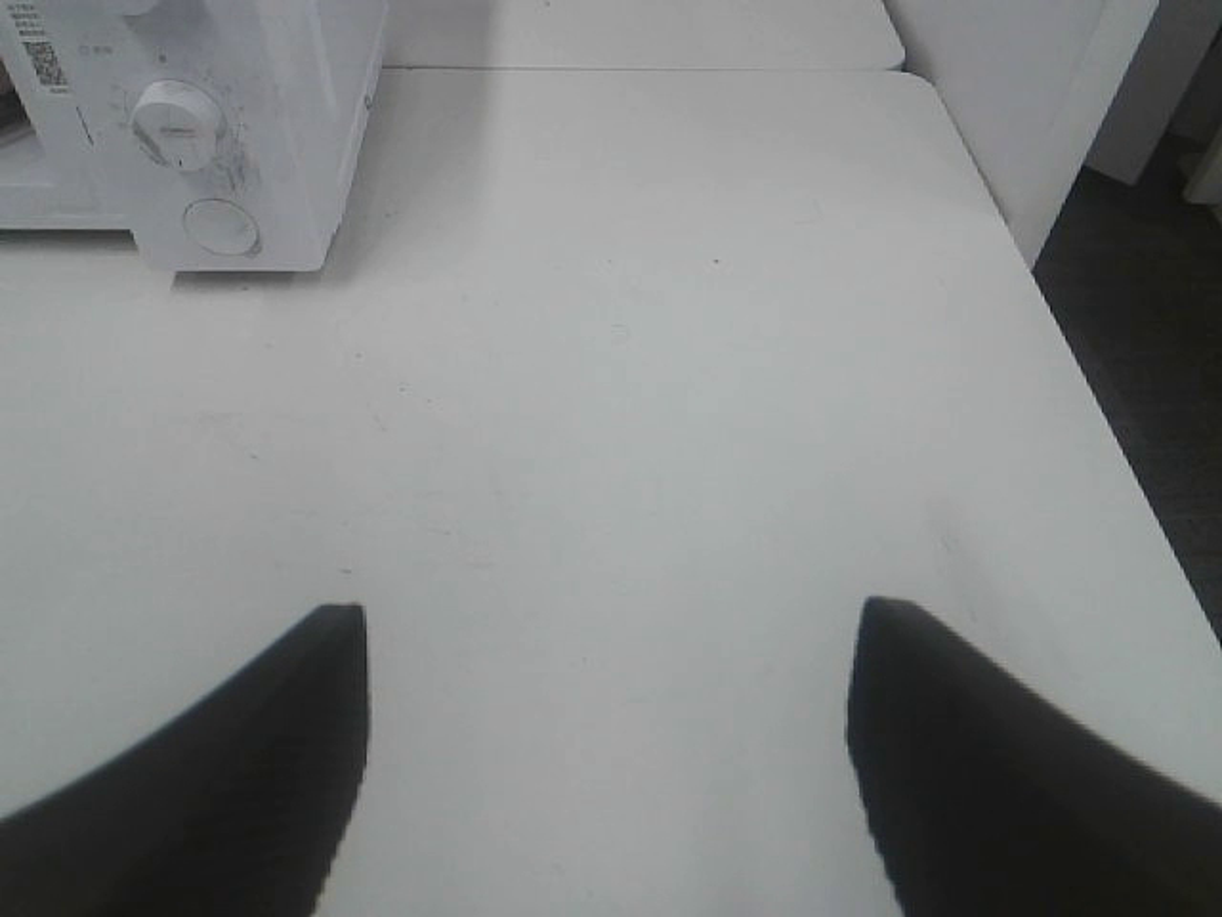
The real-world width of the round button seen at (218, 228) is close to 1.4 in.
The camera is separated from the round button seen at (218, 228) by 19.3 in.
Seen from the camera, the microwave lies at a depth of 16.9 in.
